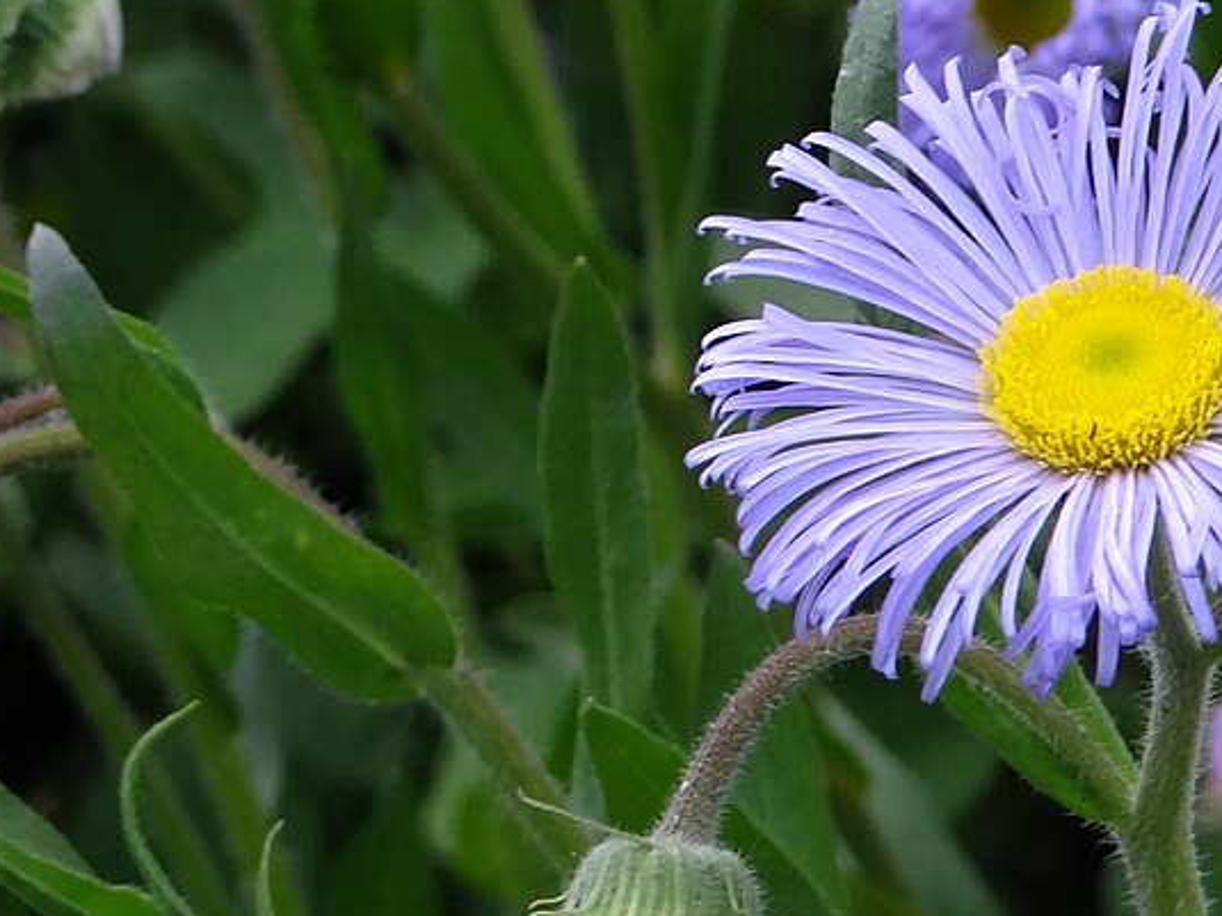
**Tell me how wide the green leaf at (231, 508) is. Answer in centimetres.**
around 0.8 cm

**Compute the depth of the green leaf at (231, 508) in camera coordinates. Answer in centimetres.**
around 23.9 cm

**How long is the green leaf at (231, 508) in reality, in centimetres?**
around 3.0 cm

